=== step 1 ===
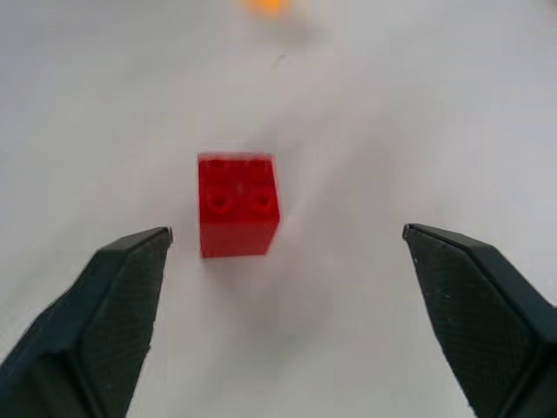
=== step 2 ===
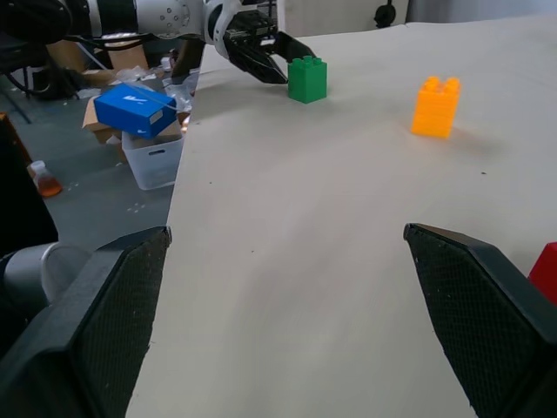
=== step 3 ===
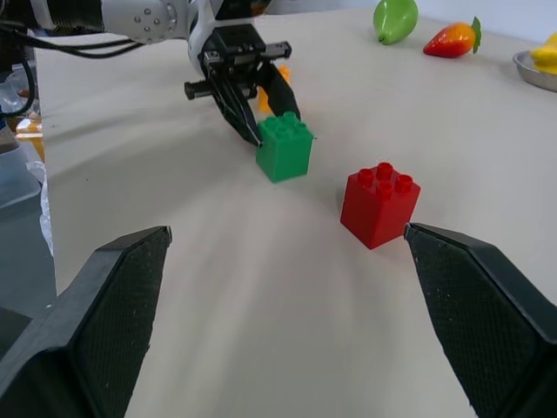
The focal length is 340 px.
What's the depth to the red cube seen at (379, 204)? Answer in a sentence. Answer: From the viewpoint of this photo, the red cube seen at (379, 204) is 19.6 centimeters away.
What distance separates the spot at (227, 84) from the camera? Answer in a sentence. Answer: Judging by eye, the spot at (227, 84) is 27.7 centimeters from the camera.
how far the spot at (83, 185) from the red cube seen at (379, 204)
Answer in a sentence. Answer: A straight line from the spot at (83, 185) to the red cube seen at (379, 204) would be 22.5 centimeters long.
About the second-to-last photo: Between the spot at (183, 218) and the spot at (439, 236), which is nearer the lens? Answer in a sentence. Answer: Out of the spot at (439, 236) and the spot at (183, 218), closest to the camera is the spot at (439, 236).
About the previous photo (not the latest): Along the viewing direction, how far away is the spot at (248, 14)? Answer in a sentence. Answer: The distance between the lens and the spot at (248, 14) is 40.3 centimeters.
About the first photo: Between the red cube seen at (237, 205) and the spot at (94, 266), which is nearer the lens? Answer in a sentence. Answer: Checking the spot at (94, 266) against the red cube seen at (237, 205), the one with less depth is the spot at (94, 266).
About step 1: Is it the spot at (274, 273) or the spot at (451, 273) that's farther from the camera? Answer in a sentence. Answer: Seen from the camera, of the spot at (274, 273) and the spot at (451, 273) the further one is the spot at (274, 273).
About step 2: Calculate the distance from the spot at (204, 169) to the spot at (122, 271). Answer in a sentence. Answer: The distance from the spot at (204, 169) to the spot at (122, 271) is 21.7 centimeters.
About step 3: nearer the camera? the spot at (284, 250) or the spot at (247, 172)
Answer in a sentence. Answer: Comparing the spot at (284, 250) with the spot at (247, 172), the nearer to the camera is the spot at (284, 250).
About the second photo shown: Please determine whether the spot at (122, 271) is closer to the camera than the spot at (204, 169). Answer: Yes.
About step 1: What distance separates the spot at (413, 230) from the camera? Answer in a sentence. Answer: The spot at (413, 230) is at a depth of 9.8 centimeters.
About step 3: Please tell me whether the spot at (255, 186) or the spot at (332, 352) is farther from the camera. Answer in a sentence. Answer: Given the spot at (255, 186) and the spot at (332, 352), the farther one from the lens is the spot at (255, 186).
